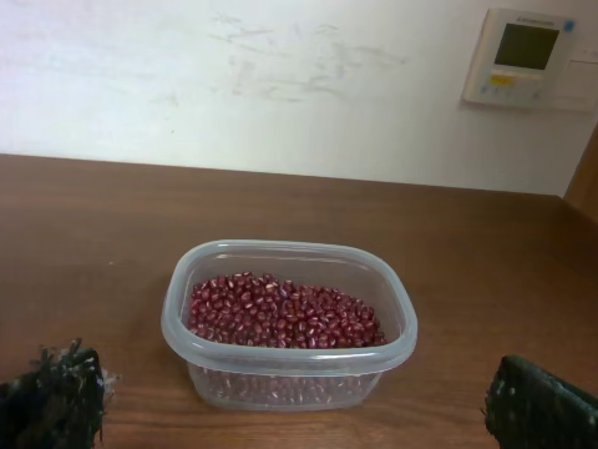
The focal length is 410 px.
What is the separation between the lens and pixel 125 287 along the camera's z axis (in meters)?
0.364

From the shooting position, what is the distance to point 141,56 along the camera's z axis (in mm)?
527

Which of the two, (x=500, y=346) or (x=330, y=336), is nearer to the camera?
(x=330, y=336)

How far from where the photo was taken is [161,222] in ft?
1.518

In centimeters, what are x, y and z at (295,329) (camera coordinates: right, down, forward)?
(-0.2, 7.0, 27.1)

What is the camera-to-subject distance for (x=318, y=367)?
0.738 ft

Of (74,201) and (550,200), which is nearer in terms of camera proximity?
(74,201)

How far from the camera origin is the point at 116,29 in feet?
1.671

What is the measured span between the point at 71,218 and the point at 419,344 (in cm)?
38.6

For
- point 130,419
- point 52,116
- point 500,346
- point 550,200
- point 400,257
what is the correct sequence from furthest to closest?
1. point 550,200
2. point 52,116
3. point 400,257
4. point 500,346
5. point 130,419

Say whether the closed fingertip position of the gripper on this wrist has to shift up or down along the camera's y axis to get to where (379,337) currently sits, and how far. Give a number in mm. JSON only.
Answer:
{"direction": "down", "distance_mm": 44}

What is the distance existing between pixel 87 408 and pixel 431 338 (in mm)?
316

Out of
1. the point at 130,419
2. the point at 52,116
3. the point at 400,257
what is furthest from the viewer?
the point at 52,116

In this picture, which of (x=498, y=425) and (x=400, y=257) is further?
(x=400, y=257)

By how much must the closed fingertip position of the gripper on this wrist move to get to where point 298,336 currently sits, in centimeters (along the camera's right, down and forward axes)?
(-0.1, 3.9, 17.2)

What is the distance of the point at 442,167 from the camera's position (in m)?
0.644

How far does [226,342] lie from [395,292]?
12.0 centimetres

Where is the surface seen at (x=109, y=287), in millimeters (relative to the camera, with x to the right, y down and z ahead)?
(-169, 56, 359)

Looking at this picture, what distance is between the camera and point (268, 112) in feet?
1.893

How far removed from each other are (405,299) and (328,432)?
10.1cm

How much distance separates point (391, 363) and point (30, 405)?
0.660ft

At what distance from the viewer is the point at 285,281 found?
322 millimetres

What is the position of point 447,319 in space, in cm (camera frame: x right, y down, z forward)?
(14.0, 8.9, 37.7)

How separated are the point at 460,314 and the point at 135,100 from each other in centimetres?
48.7

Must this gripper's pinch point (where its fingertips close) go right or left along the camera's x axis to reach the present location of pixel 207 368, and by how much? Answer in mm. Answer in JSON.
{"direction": "left", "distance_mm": 54}

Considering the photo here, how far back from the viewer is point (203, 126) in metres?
0.578

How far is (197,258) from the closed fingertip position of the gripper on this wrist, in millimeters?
210
